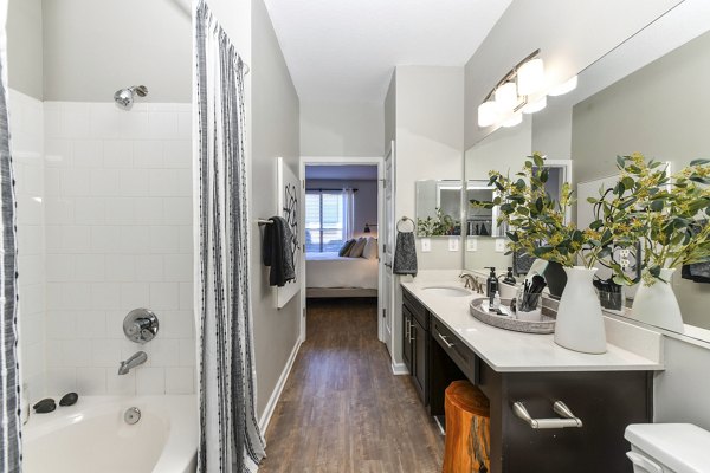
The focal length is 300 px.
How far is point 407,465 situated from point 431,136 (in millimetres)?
2354

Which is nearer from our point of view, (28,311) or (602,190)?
(602,190)

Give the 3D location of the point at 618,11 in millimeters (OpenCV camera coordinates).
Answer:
(1056, -904, 1188)

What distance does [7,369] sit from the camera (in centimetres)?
52

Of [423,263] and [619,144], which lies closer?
[619,144]

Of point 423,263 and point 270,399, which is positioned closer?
point 270,399

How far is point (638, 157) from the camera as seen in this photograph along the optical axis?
102 cm

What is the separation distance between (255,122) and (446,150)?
1627 millimetres

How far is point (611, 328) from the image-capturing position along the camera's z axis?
3.88ft

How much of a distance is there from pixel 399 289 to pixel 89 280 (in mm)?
2120

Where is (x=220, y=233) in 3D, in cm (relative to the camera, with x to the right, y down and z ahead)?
(-54, -1, 119)

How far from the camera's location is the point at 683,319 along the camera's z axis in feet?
3.12

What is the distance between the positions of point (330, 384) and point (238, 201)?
66.5 inches

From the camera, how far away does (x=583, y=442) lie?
1.01 meters

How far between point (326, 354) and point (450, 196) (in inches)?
75.1

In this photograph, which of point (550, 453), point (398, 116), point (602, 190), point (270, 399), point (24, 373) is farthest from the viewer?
point (398, 116)

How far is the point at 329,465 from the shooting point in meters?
1.57

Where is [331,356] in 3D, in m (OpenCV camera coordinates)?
(-0.22, 1.16, 2.87)

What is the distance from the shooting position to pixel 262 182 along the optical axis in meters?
1.92

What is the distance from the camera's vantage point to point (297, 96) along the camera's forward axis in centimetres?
312

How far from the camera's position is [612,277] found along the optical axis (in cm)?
118

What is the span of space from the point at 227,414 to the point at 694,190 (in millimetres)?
1818

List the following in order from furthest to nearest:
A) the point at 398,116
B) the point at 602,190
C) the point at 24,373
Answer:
the point at 398,116 → the point at 24,373 → the point at 602,190
